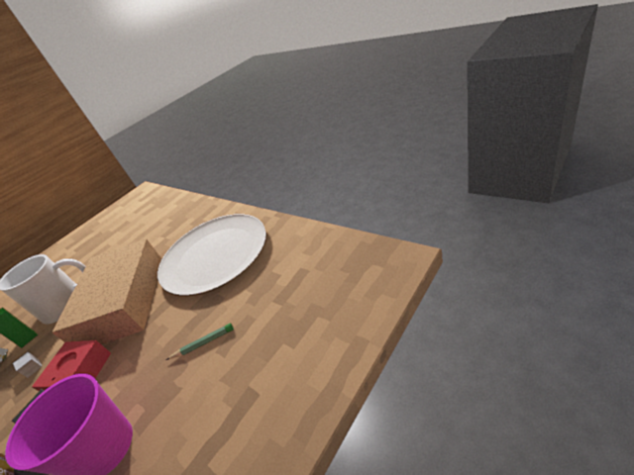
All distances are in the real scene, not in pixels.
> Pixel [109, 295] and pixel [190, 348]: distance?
Roughly 16.4 centimetres.
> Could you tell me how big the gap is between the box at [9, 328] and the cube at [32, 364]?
Roughly 5.9 centimetres.
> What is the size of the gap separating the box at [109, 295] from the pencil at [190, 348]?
Roughly 8.6 centimetres.
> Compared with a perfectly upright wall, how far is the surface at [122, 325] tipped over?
Roughly 0 degrees.
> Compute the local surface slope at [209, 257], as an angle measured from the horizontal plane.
Roughly 0 degrees.
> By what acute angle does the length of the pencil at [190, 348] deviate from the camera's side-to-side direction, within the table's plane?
Roughly 23 degrees.
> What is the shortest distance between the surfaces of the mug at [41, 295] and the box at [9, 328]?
Roughly 1.6 centimetres.
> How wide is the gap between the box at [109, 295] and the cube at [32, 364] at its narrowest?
Roughly 5.6 centimetres.
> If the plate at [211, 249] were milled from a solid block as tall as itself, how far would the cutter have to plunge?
Roughly 1.2 centimetres.
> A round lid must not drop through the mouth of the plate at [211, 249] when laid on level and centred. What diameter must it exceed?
Roughly 19.0 centimetres.
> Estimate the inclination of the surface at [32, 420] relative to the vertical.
Roughly 10 degrees.
